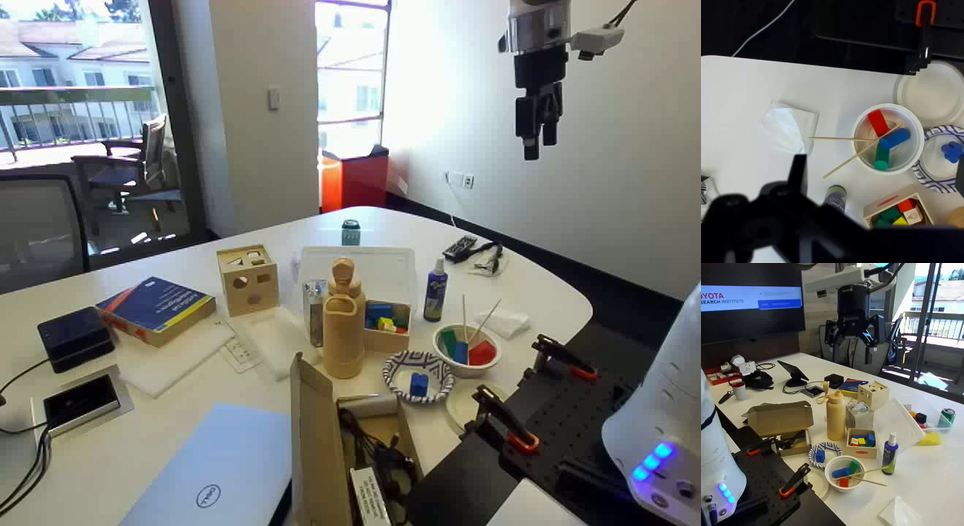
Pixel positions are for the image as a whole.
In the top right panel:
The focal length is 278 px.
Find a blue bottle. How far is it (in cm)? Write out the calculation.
Location: (836, 198)
Opposite edges: (826, 193), (846, 200)
Size in pixels = √((846 − 826)² + (200 − 193)²) = 21 px
Real size ≈ 4.9 cm
Distance = focal length × real size ÷ size in pixels = 278 × 4.9 ÷ 21 = 64.9 cm
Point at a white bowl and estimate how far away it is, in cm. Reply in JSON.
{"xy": [905, 155], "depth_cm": 60.7}
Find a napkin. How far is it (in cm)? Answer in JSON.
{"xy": [791, 127], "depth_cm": 64.7}
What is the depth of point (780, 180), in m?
0.687
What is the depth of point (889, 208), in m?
0.641
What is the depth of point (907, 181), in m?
0.654
